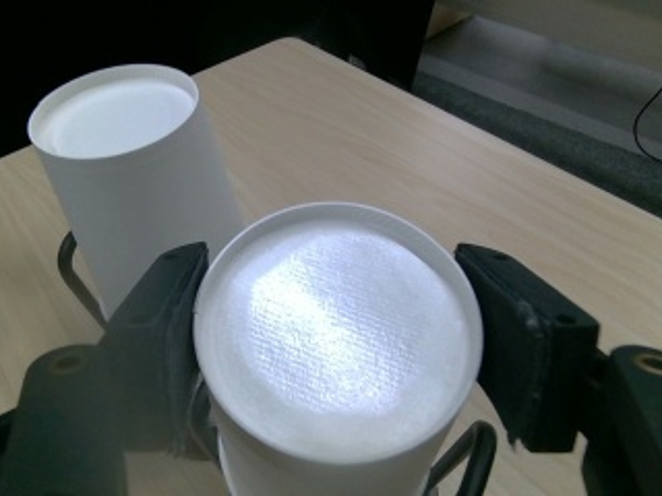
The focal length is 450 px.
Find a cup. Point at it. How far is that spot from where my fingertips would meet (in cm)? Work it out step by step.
Where the fingertips would meet: at (326, 273), depth: about 11.2 cm
Cup: at (118, 129), depth: about 13.9 cm
Ahead = object depth - fingertip depth = 13.9 - 11.2 = 2.7 cm
Right of the fingertips: about -6.2 cm
Down from the fingertips: about -4.3 cm
Distance = sqrt(ahead^2 + right^2 + down^2) = sqrt(2.7^2 + (-6.2)^2 + (-4.3)^2) = 8.0 cm
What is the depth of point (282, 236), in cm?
9.0
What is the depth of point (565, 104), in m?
1.508
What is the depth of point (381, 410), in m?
0.072
